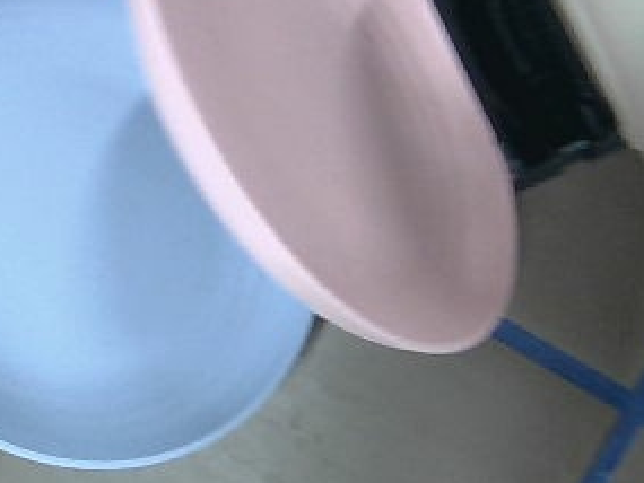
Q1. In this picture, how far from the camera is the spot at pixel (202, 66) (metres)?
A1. About 0.32 metres

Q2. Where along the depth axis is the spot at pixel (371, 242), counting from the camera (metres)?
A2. About 0.35 metres

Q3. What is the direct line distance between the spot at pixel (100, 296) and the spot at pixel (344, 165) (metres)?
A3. About 0.12 metres

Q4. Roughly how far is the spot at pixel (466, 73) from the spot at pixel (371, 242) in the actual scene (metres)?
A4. About 0.09 metres

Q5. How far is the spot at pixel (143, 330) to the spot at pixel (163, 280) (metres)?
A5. About 0.02 metres

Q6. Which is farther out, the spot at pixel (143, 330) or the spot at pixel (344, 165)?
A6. The spot at pixel (143, 330)

